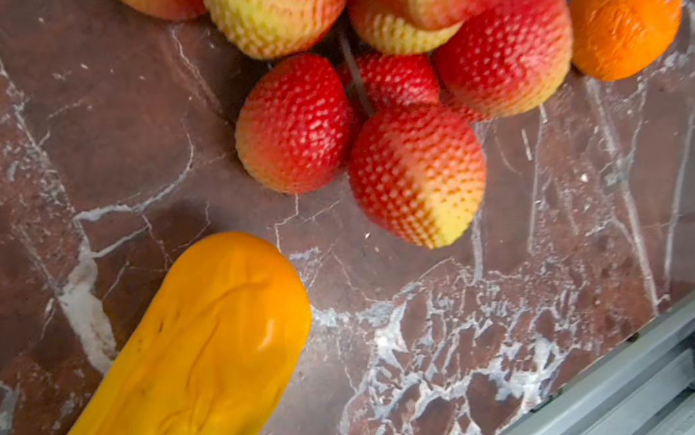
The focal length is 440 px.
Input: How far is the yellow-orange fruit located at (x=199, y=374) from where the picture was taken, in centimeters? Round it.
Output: 10 centimeters
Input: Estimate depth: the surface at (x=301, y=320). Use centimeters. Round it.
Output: 12 centimeters
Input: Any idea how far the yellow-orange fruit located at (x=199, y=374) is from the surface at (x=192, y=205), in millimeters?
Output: 59 millimeters
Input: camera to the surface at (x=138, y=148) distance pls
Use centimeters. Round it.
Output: 13 centimeters
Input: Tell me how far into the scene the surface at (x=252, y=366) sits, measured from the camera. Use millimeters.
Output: 110 millimeters
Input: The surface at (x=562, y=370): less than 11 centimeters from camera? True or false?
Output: false
